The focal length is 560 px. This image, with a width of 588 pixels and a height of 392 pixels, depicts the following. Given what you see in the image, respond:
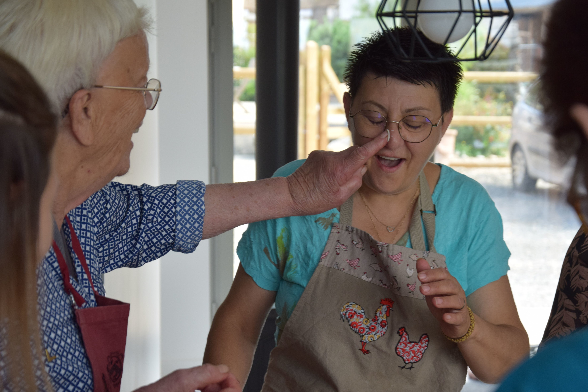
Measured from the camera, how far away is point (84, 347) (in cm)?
115

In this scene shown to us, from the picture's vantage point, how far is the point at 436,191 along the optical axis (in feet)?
5.14

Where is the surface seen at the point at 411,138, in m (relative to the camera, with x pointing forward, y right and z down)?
(1.47, 0.30, -0.15)

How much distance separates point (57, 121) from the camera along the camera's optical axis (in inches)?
34.5

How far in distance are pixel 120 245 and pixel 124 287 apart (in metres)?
1.12

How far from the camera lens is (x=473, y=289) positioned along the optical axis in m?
1.48

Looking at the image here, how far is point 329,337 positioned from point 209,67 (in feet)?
6.21

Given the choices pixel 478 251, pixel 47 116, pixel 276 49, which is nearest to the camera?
pixel 47 116

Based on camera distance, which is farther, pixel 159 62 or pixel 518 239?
pixel 518 239

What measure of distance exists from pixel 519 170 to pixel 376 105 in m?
2.25

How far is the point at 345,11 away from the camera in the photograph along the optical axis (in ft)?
9.66

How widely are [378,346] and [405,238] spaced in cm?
30

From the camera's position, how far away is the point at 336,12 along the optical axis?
2.95 m

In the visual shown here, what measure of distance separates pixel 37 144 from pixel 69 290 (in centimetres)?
52

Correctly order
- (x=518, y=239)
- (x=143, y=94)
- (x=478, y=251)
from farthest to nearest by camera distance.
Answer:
(x=518, y=239) > (x=478, y=251) > (x=143, y=94)

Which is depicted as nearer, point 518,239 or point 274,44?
point 274,44

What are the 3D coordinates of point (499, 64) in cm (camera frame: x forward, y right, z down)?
(322, 117, -75)

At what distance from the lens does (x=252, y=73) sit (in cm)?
307

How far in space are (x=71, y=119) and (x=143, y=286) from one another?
1.68 metres

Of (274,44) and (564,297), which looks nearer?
(564,297)

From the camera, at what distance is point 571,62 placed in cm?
57

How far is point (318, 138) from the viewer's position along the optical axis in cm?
308

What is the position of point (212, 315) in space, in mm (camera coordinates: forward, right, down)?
(3040, -437, 644)
